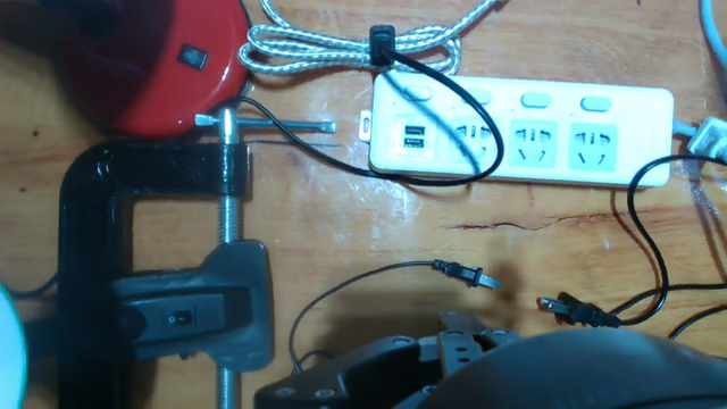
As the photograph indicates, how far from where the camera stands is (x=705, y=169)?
39.7cm

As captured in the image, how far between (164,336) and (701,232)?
1.315 feet

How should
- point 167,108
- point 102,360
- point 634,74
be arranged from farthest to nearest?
1. point 634,74
2. point 167,108
3. point 102,360

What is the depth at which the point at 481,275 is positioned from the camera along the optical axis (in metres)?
0.385

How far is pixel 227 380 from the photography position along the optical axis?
0.373 m

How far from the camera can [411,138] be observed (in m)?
0.368

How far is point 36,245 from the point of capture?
396 millimetres

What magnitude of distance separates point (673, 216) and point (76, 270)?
0.441 m

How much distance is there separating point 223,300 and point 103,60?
19.3 cm

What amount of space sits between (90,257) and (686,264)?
441 mm

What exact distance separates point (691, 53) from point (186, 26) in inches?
14.99

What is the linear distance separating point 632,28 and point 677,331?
0.766 ft

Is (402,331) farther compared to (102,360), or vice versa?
(402,331)

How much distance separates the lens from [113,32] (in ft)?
1.219

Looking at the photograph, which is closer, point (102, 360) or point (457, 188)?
point (102, 360)

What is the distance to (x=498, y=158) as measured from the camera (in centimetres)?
30.2

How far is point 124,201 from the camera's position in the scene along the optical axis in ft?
1.248

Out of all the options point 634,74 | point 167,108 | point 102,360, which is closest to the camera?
point 102,360

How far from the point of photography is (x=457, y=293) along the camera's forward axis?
15.57 inches

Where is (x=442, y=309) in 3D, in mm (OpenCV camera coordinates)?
(55, 79, 395)

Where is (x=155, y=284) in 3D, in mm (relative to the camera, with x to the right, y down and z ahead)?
(-146, 53, 348)

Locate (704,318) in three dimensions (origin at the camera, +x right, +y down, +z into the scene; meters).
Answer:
(0.257, 0.086, 0.396)

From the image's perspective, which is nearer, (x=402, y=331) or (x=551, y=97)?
(x=551, y=97)
